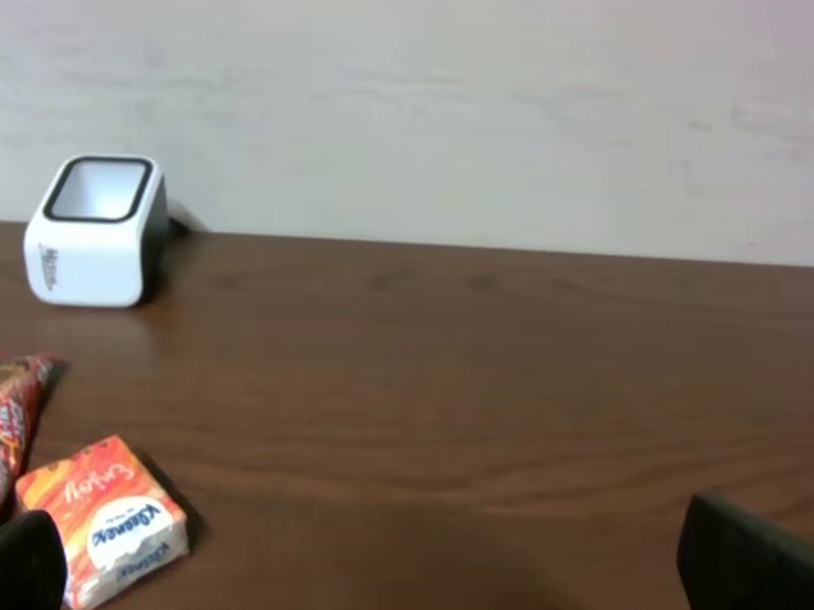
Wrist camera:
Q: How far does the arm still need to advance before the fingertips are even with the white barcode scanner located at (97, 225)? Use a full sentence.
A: The fingertips would draw even with the white barcode scanner located at (97, 225) after a forward move of 378 millimetres.
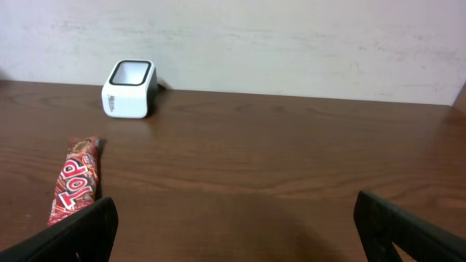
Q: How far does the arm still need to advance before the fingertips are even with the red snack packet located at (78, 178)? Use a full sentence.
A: The fingertips would draw even with the red snack packet located at (78, 178) after a forward move of 176 millimetres.
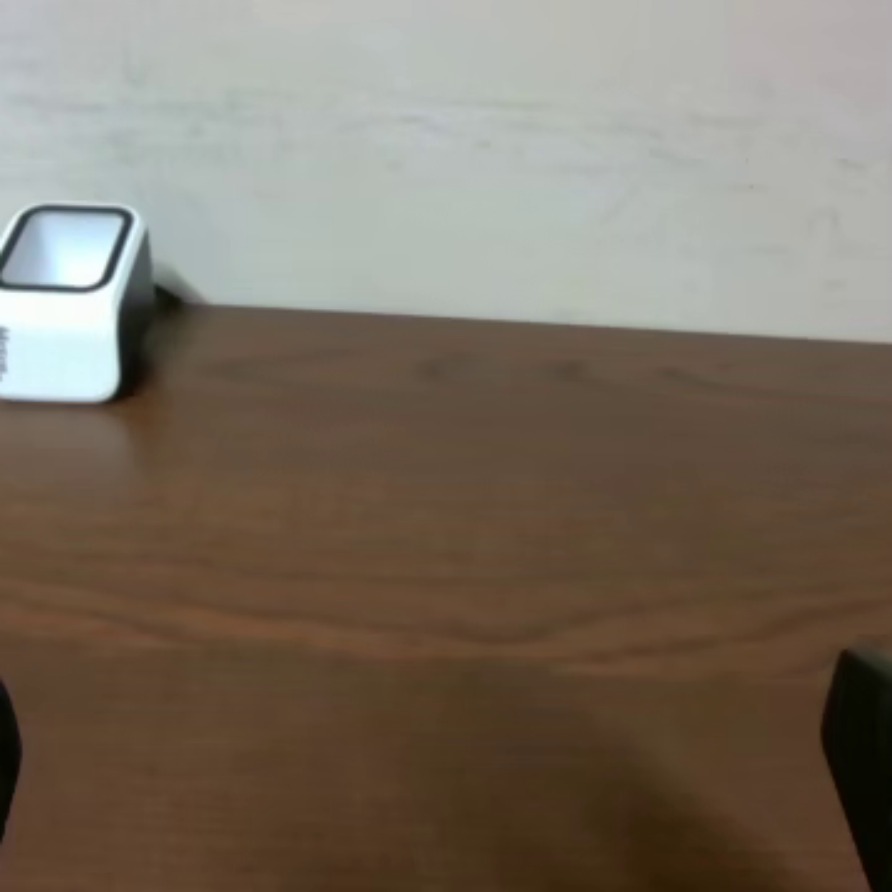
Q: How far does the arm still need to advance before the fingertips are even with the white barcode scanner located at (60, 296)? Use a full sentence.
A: The fingertips would draw even with the white barcode scanner located at (60, 296) after a forward move of 377 millimetres.
